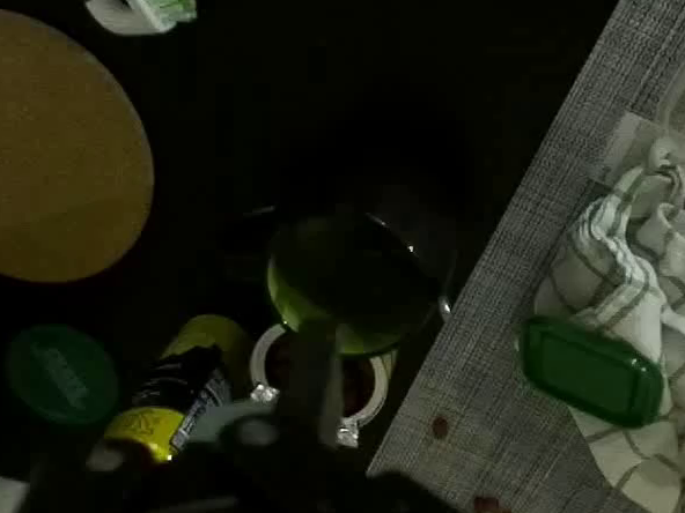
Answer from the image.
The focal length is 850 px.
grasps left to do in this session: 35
What's the z-distance of the point at (74, 361) from the camera? Tell me briefly. Roughly 63.2 cm from the viewpoint.
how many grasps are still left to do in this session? 35 grasps
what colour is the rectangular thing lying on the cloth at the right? green
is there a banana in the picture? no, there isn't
Find the depth of the point at (299, 246). Answer in a sentence. It's about 43.7 cm away.
nearer the camera? the green lid at (591, 370) or the point at (152, 339)
Tell me briefly. The green lid at (591, 370), I think.
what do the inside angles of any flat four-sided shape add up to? they add up to 360 degrees.
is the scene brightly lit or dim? dim
